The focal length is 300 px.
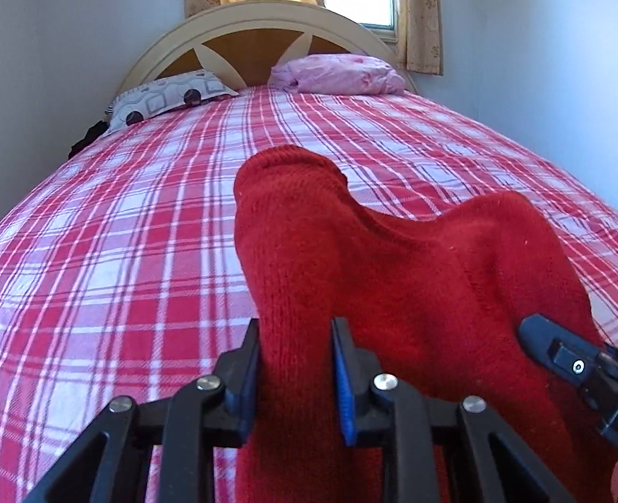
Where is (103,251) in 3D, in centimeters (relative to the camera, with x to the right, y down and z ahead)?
(-26.1, 0.0, 31.0)

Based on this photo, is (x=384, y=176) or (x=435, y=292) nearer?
(x=435, y=292)

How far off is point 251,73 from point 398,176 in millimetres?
1409

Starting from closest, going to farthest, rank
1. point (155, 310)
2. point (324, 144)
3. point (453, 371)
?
point (453, 371), point (155, 310), point (324, 144)

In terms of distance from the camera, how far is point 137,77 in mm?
1297

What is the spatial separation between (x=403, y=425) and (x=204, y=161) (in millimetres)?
559

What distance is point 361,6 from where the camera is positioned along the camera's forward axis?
1345 mm

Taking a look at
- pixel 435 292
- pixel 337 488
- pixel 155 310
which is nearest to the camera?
pixel 337 488

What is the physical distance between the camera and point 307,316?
0.366 feet

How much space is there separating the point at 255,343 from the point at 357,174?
386 millimetres

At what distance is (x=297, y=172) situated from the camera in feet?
0.57

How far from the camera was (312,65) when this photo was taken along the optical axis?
113.4cm

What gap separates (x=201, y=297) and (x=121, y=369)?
0.325 feet

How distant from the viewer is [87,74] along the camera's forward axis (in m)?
1.20

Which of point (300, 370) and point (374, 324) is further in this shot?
point (374, 324)

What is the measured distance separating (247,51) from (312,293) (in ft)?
5.58

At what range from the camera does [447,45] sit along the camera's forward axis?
143.0 centimetres

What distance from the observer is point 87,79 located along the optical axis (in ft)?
3.98

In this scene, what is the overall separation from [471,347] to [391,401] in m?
0.07

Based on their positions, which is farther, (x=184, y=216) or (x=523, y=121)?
(x=523, y=121)

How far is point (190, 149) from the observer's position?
0.60 m

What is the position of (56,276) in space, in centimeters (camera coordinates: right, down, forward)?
(-32.2, 3.2, 27.5)

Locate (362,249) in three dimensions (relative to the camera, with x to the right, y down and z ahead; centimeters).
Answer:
(3.0, -0.1, 16.4)
